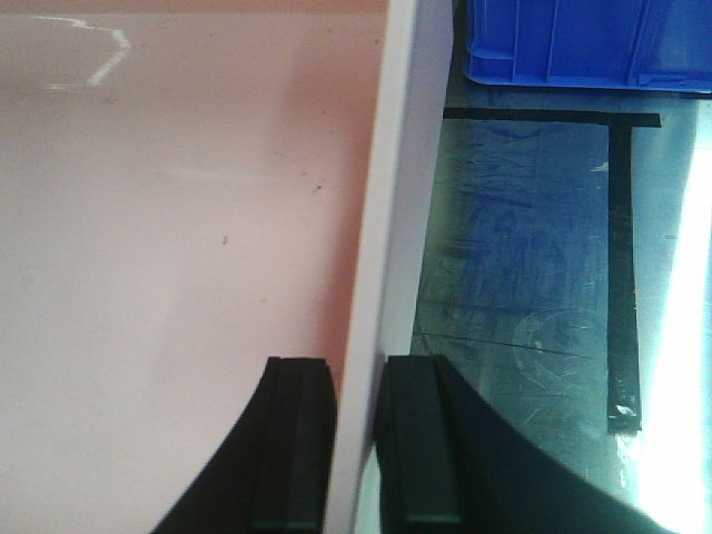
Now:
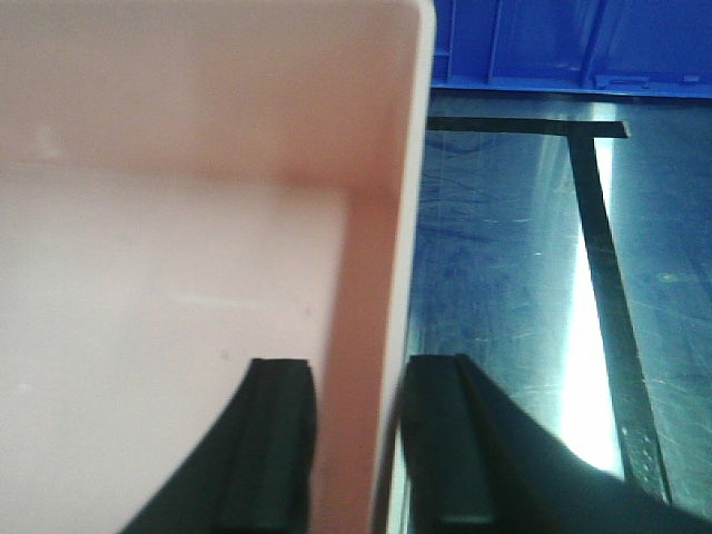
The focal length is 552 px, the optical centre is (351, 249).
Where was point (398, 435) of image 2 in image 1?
on the gripper
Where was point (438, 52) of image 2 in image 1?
[504, 56]
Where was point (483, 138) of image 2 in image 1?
[538, 126]
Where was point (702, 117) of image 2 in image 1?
out of view
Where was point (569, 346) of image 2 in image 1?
[581, 283]
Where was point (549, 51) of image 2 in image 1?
[596, 55]
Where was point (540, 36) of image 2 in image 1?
[588, 43]
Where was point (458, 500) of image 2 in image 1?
on the gripper
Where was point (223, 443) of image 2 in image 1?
on the gripper
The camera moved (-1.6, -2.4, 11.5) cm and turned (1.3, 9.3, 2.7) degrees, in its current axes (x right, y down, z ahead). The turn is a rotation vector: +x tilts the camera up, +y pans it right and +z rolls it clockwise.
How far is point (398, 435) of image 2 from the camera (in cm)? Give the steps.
Match in image 1: it moves with the camera, so can't triangulate
Depth by eye ≈ 10.7 cm
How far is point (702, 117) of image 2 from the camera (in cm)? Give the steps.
Match in image 1: out of view, so can't triangulate
Depth by eye ≈ 39.0 cm
